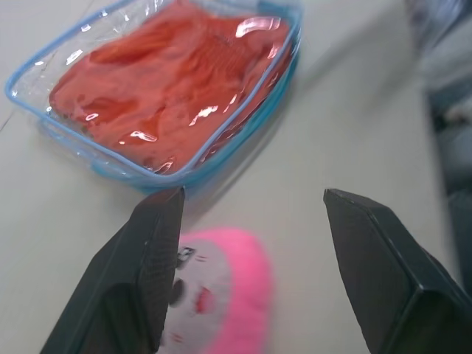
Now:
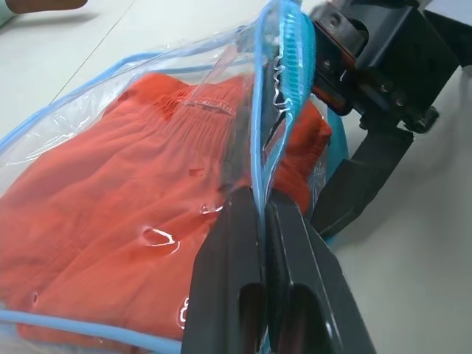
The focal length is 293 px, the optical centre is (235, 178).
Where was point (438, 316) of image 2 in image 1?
[383, 122]
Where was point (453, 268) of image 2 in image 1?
[397, 99]
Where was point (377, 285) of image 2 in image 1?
[351, 110]
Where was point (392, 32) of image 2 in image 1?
out of view
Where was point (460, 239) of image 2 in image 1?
[404, 84]
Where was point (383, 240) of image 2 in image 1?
[357, 86]
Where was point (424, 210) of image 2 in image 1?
[385, 69]
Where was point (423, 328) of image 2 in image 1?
[374, 128]
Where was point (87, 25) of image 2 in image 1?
out of view
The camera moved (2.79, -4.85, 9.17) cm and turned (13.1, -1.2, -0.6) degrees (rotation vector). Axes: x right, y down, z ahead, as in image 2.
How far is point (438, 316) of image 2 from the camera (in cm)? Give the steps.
Match in image 1: (383, 122)
Lens distortion: small
With the camera's turn undone = (383, 122) rotated by (-13.1, 1.2, 0.6) degrees = (388, 191)
Parallax in y = 191 − 316 = -125 px
Pixels from centre = 191 − 178 = 13 px
Depth = (focal length × move down − pixels from centre × move ahead) / parallax = (293 × (-4.85) − 13 × 9.17) / (-125) = (-1421.05 − 119.21) / (-125) = -1540.26 / (-125) = 12.3 cm
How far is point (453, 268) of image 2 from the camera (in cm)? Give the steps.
Match in image 1: (397, 99)
Lens distortion: small
With the camera's turn undone = (397, 99) rotated by (-13.1, 1.2, 0.6) degrees = (400, 169)
Parallax in y = 169 − 268 = -99 px
Pixels from centre = 169 − 178 = -9 px
Depth = (focal length × move down − pixels from centre × move ahead) / parallax = (293 × (-4.85) − (-9) × 9.17) / (-99) = (-1421.05 − (-82.53)) / (-99) = -1338.52 / (-99) = 13.5 cm
